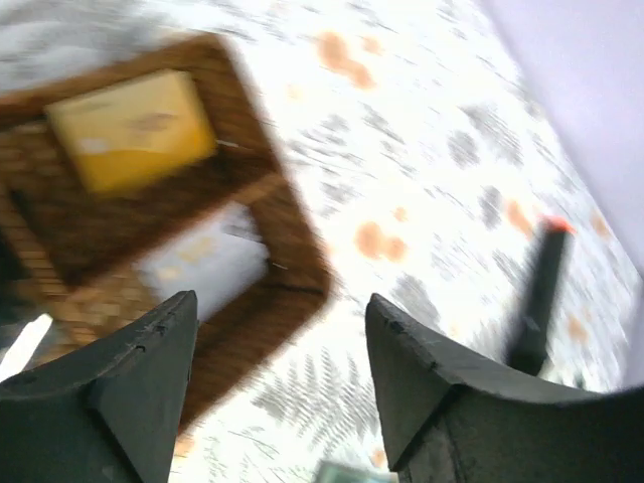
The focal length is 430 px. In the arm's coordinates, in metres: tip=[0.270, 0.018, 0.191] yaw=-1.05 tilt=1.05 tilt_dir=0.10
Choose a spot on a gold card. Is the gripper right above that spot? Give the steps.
Gold card: at (133, 130)
Spot straight below the gripper: (133, 283)
Error right in the picture ≈ -0.007 m
Error up in the picture ≈ 0.096 m
Picture right, in the arm's axes = (cos(yaw), sin(yaw)) = (cos(-1.05), sin(-1.05)) = (0.498, -0.867)
Picture up, in the arm's axes = (-sin(yaw), cos(yaw)) = (0.867, 0.498)
Move = error right · picture right + error up · picture up = -0.007 · (0.498, -0.867) + 0.096 · (0.867, 0.498) = (0.080, 0.054) m
Goal = tip + move = (0.270, 0.018) + (0.080, 0.054) = (0.350, 0.072) m
Distance to move = √(0.080² + 0.054²) = 0.097 m
Lined up (within 0.02 m)? 0.097 ≥ 0.02, so no
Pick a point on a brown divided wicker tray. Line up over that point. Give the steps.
Brown divided wicker tray: at (76, 235)
Spot straight below the gripper: (133, 283)
Error right in the picture ≈ -0.033 m
Error up in the picture ≈ 0.031 m
Picture right, in the arm's axes = (cos(yaw), sin(yaw)) = (cos(-1.05), sin(-1.05)) = (0.498, -0.867)
Picture up, in the arm's axes = (-sin(yaw), cos(yaw)) = (0.867, 0.498)
Move = error right · picture right + error up · picture up = -0.033 · (0.498, -0.867) + 0.031 · (0.867, 0.498) = (0.010, 0.044) m
Goal = tip + move = (0.270, 0.018) + (0.010, 0.044) = (0.280, 0.062) m
Distance to move = √(0.010² + 0.044²) = 0.045 m
Already lined up (within 0.02 m)? 0.045 ≥ 0.02, so no
